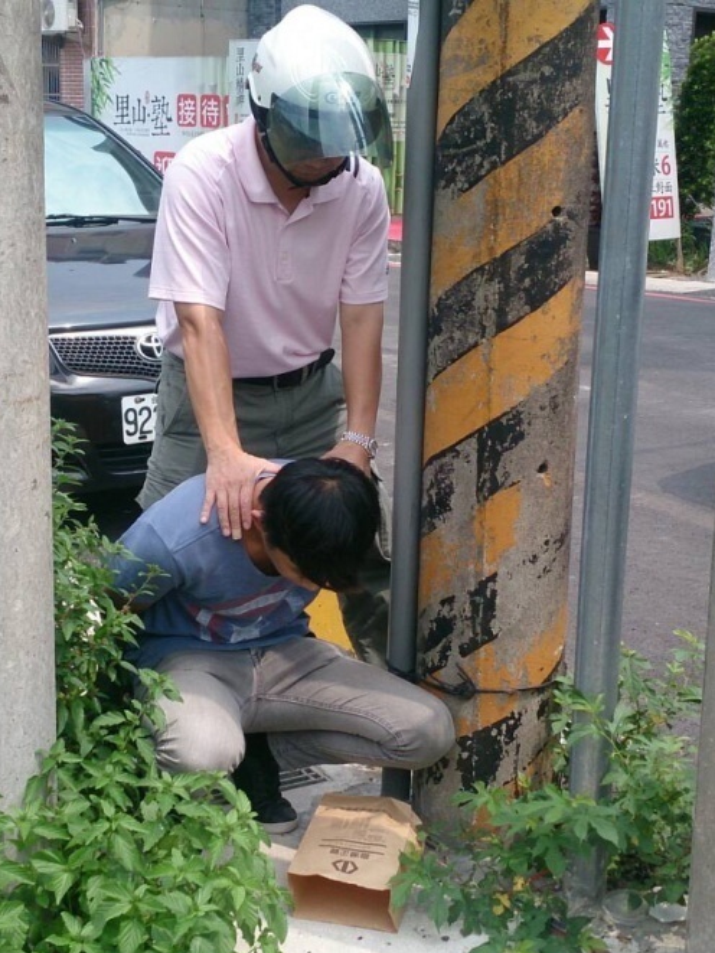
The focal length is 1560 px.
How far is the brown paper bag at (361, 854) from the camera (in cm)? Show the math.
Edge pixels: (353, 795), (353, 927)
Physical size ≈ 25.3 cm
Size in pixels = 927 − 795 = 132 px
Depth = focal length × physical size ÷ size in pixels = 1560 × 25.3 ÷ 132 = 299.0 cm
